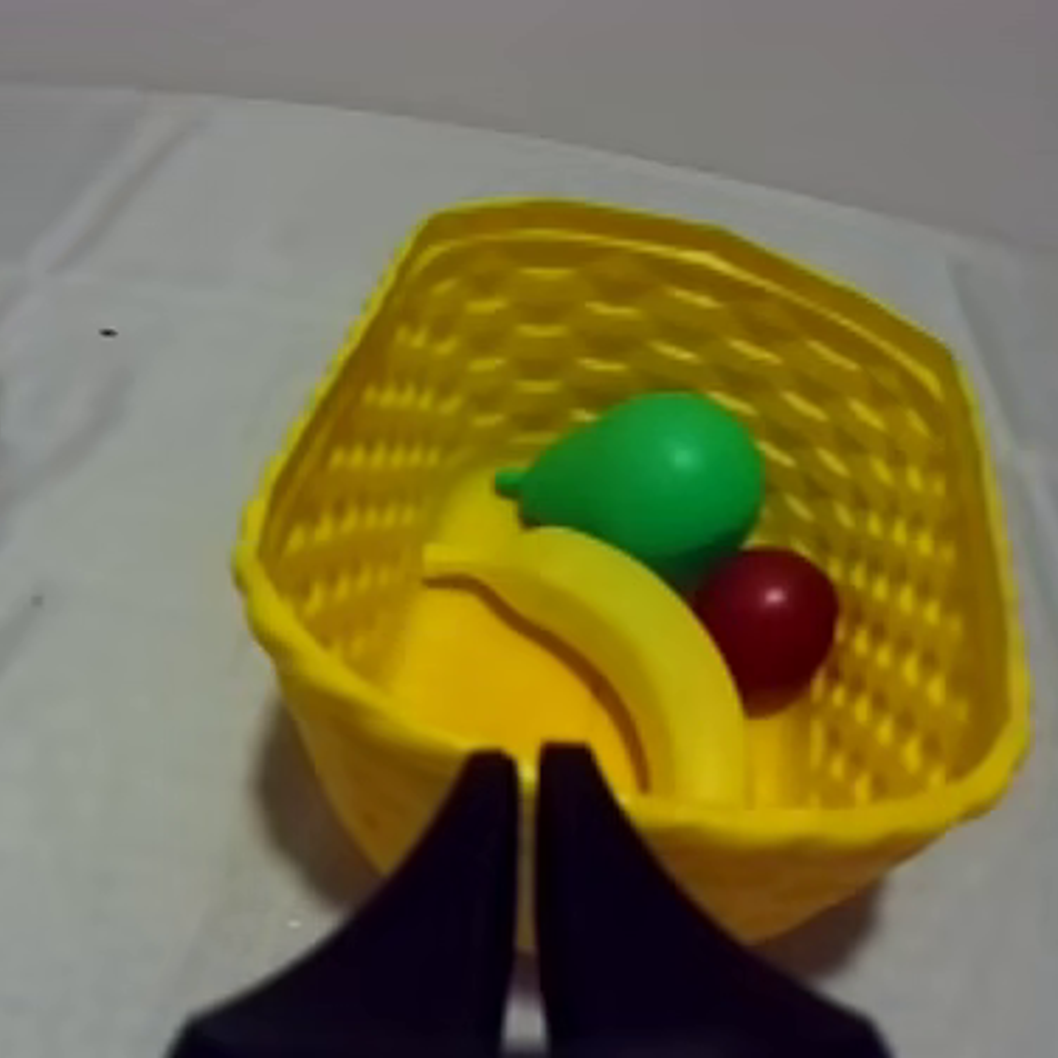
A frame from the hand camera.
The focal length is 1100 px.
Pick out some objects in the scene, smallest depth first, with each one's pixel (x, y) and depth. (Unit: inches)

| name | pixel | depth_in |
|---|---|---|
| yellow toy banana | [682, 702] | 11.9 |
| red toy fruit | [772, 614] | 12.7 |
| green toy pear | [673, 482] | 13.2 |
| yellow plastic basket | [496, 330] | 14.0 |

